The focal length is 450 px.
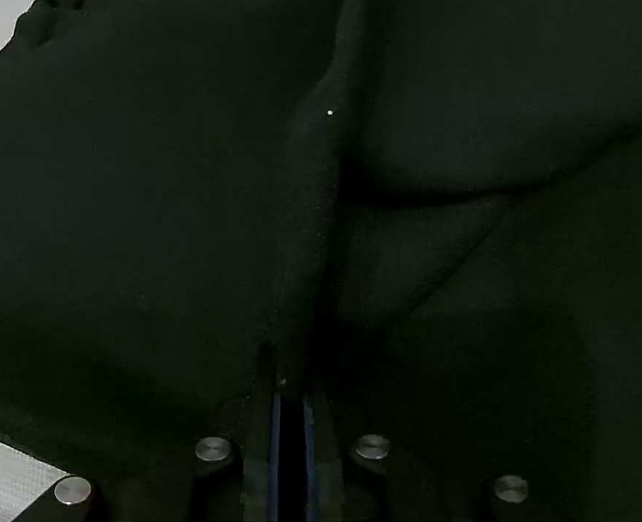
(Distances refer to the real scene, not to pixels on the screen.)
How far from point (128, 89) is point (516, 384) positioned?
16.1 centimetres

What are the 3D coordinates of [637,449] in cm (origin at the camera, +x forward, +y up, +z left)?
(9.4, -5.2, -8.7)

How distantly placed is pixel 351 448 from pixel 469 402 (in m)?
0.040

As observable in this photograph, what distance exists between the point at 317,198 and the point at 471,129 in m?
0.045

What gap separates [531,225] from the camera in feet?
0.370

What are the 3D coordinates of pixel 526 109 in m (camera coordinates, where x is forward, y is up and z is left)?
(0.107, 0.039, -0.055)

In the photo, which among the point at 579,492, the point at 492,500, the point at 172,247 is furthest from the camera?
the point at 172,247

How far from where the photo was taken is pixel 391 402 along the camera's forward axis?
113 mm

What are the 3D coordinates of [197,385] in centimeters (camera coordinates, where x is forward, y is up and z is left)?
(12.5, -3.7, 3.5)

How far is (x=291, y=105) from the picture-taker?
0.439 ft

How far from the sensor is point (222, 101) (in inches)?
5.51

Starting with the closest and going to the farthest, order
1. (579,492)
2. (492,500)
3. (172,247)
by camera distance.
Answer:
(492,500)
(579,492)
(172,247)

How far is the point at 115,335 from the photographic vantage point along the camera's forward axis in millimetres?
135

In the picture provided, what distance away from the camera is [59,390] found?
0.136 metres

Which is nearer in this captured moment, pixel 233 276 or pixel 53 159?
pixel 233 276

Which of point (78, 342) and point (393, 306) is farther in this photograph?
point (78, 342)

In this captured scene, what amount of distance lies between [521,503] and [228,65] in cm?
14.9

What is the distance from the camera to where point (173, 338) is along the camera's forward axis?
0.130 metres

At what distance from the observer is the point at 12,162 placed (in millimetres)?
162

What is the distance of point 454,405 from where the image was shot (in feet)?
0.357

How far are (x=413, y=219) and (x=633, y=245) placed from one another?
0.064m

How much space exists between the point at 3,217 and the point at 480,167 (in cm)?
18.3

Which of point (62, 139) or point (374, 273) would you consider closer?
point (374, 273)
